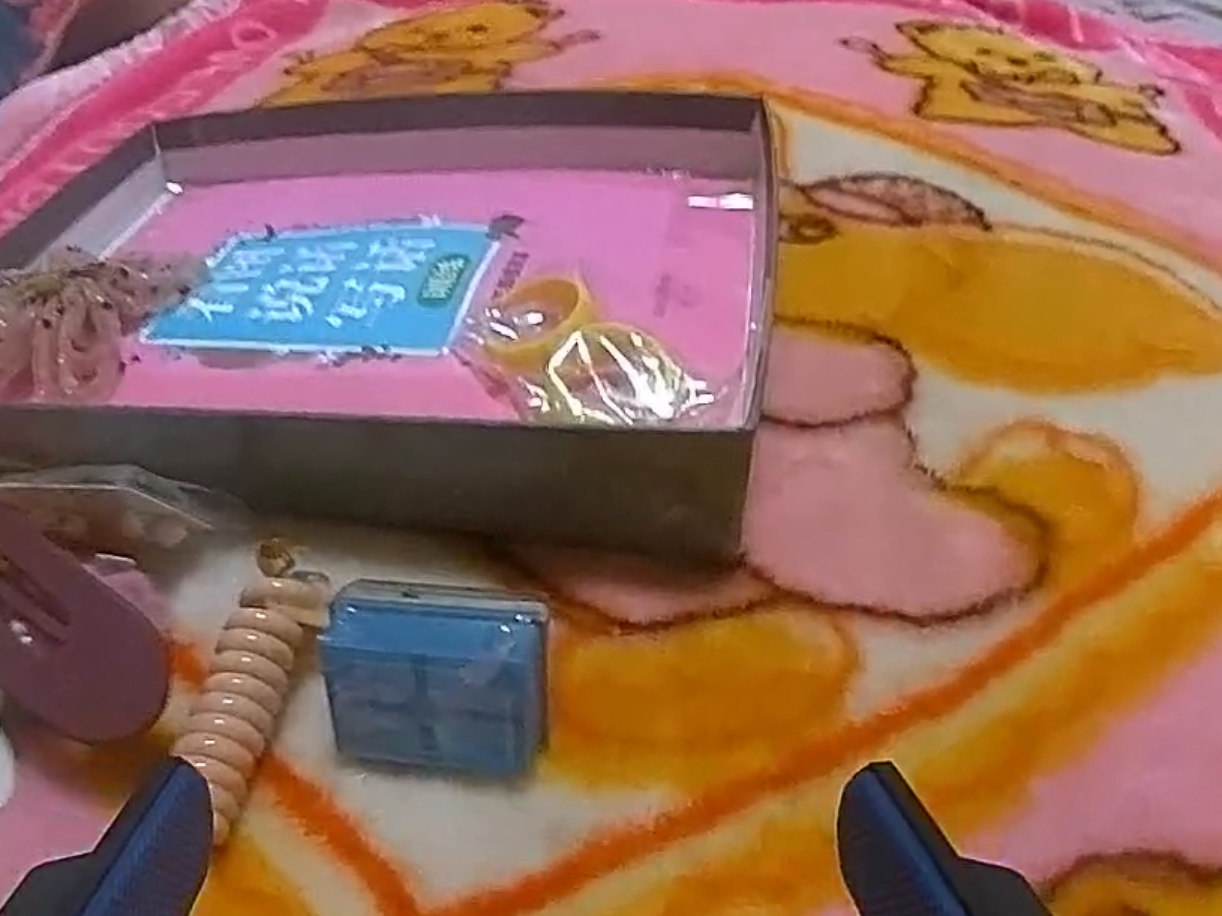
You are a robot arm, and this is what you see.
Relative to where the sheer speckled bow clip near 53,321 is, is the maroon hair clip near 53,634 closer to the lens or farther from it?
closer
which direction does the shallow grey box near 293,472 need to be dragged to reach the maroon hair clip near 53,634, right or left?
left
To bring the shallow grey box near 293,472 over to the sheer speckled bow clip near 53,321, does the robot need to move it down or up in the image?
up
